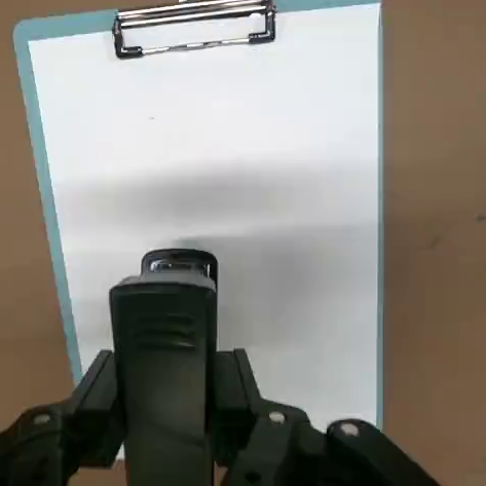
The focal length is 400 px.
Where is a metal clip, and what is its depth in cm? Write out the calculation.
Pixel: (189, 10)
Edge pixels: (112, 30), (274, 12)
Apparent span = √((274 − 112)² + (30 − 12)²) = 163 px
Real span ≈ 9.5 cm
Distance from the camera = focal length × real span ÷ apparent span = 400 × 9.5 ÷ 163 = 23.3 cm
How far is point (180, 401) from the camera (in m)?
0.122
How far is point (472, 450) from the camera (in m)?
0.295
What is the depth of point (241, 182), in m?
0.255
